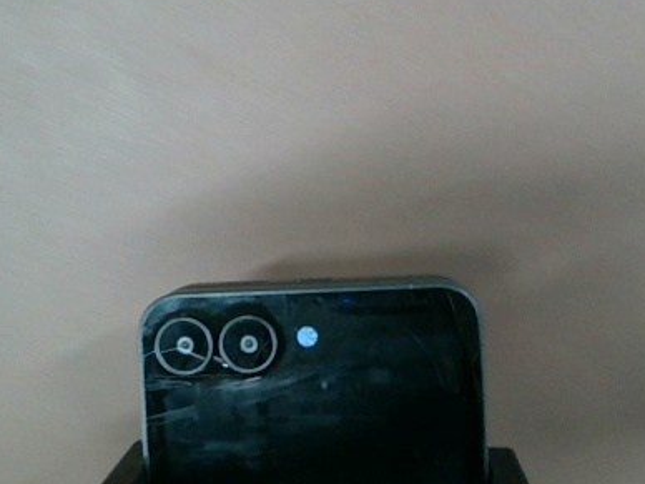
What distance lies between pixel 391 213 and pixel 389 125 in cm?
2.6

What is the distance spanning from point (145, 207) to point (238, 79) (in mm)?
45

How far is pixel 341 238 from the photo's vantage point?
0.19m

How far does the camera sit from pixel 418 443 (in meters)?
0.13

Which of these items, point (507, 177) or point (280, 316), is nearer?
point (280, 316)

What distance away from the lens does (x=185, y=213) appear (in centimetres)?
18.9

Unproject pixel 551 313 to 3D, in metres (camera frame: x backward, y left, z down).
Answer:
(-0.199, -0.072, 0.022)

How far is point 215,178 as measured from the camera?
188 millimetres

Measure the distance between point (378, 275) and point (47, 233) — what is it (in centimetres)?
9.6

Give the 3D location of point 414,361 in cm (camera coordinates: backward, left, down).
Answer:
(-13.3, -1.9, 2.5)

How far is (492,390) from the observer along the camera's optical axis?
0.20 metres

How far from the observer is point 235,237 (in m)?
0.19

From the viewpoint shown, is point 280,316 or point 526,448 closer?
point 280,316

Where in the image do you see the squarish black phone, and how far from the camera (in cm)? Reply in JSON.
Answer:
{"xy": [315, 458], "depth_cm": 13.6}

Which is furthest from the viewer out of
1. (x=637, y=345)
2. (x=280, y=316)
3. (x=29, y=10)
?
(x=637, y=345)

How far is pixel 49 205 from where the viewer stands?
0.19m

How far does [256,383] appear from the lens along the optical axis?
135 millimetres

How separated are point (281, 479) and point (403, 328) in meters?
0.04
